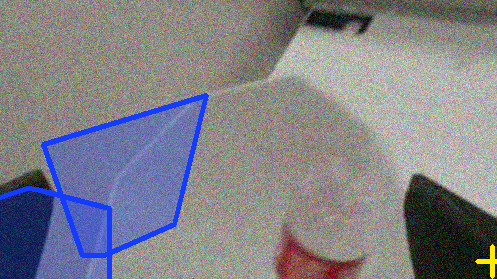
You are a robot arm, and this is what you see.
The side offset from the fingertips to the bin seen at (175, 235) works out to 5.5 centimetres left.
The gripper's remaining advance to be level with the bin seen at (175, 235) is 14.6 centimetres.
